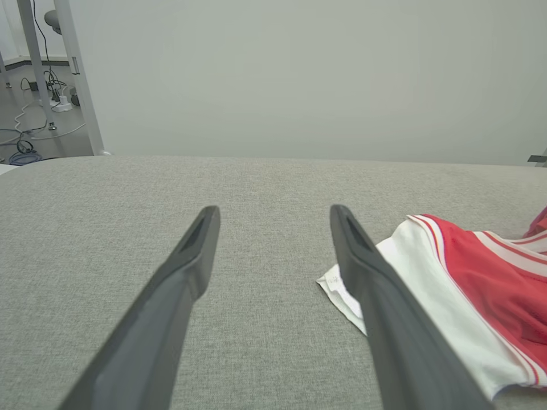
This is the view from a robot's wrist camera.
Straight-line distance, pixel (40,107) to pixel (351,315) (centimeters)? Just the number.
207.4

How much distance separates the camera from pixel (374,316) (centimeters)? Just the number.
7.1

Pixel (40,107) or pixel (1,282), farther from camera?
pixel (40,107)

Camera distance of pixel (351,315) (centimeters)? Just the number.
21.6

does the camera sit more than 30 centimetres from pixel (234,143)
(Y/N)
Y

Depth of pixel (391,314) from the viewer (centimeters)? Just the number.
6.6

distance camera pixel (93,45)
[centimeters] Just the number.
51.9

